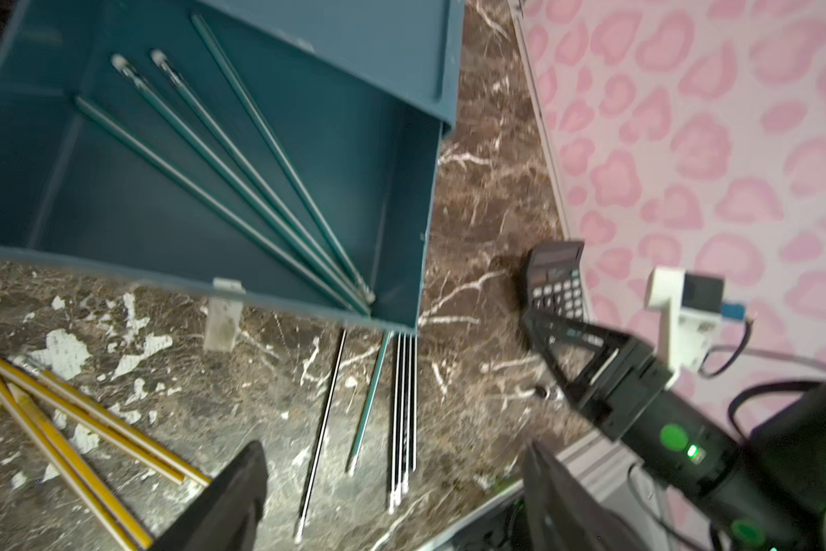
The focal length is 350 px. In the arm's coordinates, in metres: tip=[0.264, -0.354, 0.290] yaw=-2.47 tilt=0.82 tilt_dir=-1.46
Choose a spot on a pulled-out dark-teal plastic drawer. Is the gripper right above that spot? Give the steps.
Pulled-out dark-teal plastic drawer: at (42, 191)
Going straight down, the gripper lands at: (252, 377)
Gap right in the image ≈ -0.120 m
Gap up in the image ≈ 0.097 m
Image right, in the arm's axes = (cos(yaw), sin(yaw)) = (cos(-2.47), sin(-2.47)) = (-0.783, -0.622)
Image up, in the arm's axes = (-sin(yaw), cos(yaw)) = (0.622, -0.783)
Move = gap right × image right + gap up × image up = -0.120 × (-0.783, -0.622) + 0.097 × (0.622, -0.783) = (0.154, -0.001) m
Goal = tip + move = (0.264, -0.354) + (0.154, -0.001) = (0.418, -0.355) m
Distance to move = √(0.154² + (-0.001)²) = 0.154 m
Lined up (within 0.02 m)? 0.154 ≥ 0.02, so no
